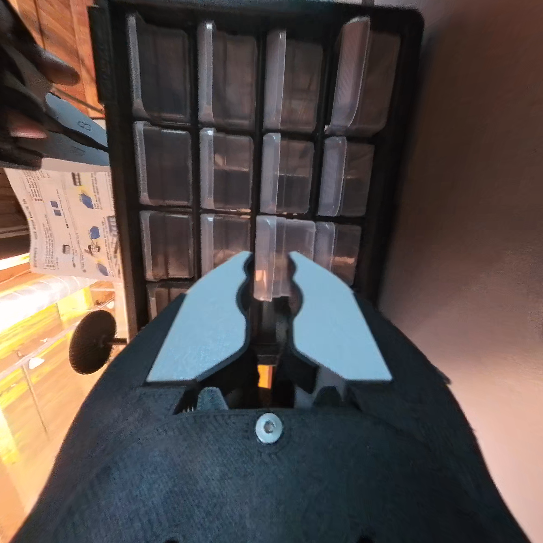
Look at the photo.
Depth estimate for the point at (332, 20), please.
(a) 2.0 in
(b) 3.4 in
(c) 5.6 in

(c) 5.6 in

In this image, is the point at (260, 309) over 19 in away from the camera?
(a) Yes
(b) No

(b) No

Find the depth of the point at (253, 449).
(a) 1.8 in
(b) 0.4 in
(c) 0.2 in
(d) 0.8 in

(a) 1.8 in

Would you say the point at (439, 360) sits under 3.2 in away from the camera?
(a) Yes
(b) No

(b) No

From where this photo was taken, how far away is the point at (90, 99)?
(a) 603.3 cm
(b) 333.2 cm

(b) 333.2 cm

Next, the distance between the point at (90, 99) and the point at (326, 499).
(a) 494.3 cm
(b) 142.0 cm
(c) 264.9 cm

(a) 494.3 cm

